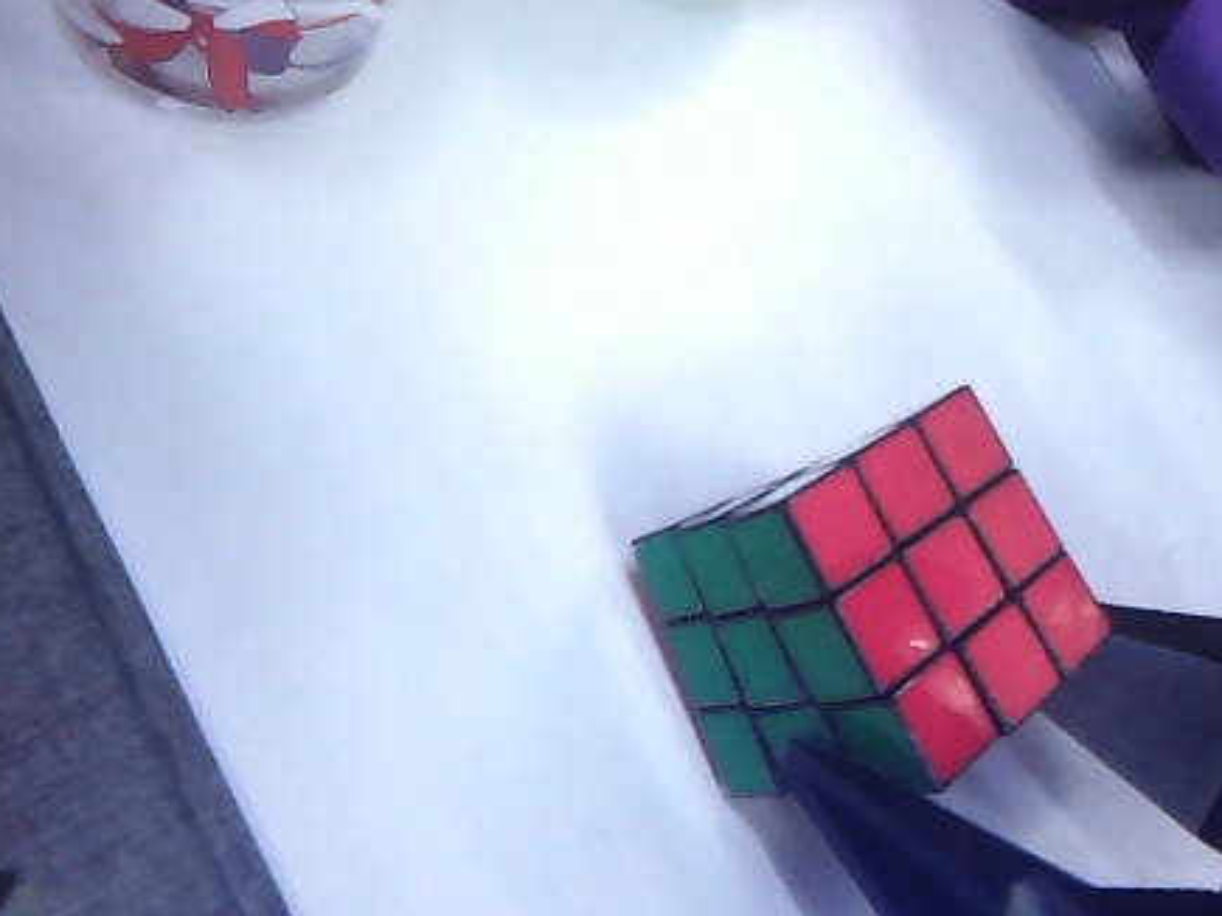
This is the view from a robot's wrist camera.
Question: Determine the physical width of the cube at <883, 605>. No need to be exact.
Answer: Approximately 58 mm.

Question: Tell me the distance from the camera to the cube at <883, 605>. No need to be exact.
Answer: Approximately 226 mm.

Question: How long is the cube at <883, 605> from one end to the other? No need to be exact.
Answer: Approximately 82 mm.

